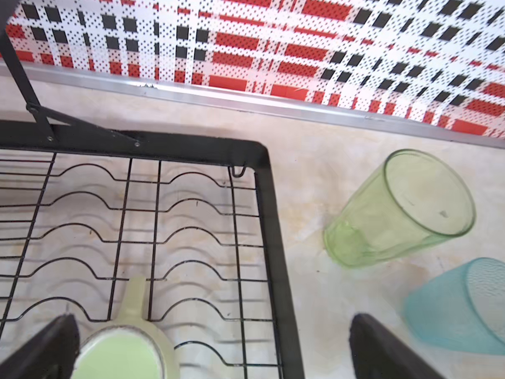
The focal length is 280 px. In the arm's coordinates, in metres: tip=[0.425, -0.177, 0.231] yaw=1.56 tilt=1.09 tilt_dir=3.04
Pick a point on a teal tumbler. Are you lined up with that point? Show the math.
Teal tumbler: at (480, 310)
Spot straight below the gripper: (175, 365)
Gap right in the image: about 0.258 m
Gap up in the image: about 0.035 m
Image right, in the arm's axes = (cos(yaw), sin(yaw)) = (cos(1.56), sin(1.56)) = (0.011, 1.000)
Image up, in the arm's axes = (-sin(yaw), cos(yaw)) = (-1.000, 0.011)
Move = gap right * image right + gap up * image up = 0.258 * (0.011, 1.000) + 0.035 * (-1.000, 0.011) = (-0.032, 0.258) m
Goal = tip + move = (0.425, -0.177) + (-0.032, 0.258) = (0.393, 0.081) m
Length of the move = sqrt((-0.032)^2 + 0.258^2) = 0.260 m
Lined up (within 0.02 m)? 0.260 >= 0.02, so no
